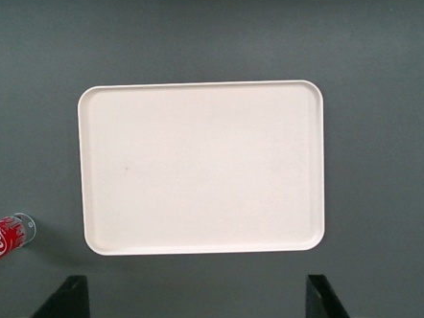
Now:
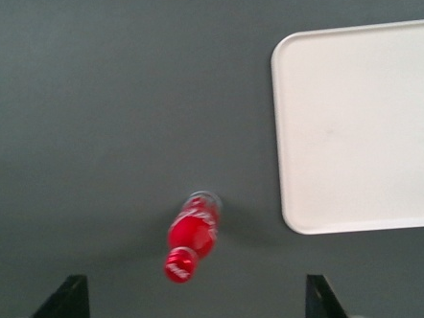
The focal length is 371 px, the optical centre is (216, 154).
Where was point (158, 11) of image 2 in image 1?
out of view
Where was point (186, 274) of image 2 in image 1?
out of view
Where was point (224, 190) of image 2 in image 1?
[37, 212]
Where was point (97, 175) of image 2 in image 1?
out of view
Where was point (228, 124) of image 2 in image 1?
[42, 156]
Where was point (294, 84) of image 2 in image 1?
[97, 127]
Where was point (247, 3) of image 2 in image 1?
[61, 59]
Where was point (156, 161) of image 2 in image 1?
out of view
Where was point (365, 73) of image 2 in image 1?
[155, 121]
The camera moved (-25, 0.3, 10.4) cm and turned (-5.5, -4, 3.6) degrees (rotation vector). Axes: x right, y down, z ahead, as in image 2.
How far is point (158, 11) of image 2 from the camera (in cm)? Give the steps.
In image 1: out of view, so can't triangulate
Estimated depth ≈ 47.4 cm
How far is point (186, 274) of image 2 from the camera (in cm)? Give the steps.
In image 1: out of view, so can't triangulate
Estimated depth ≈ 33.7 cm
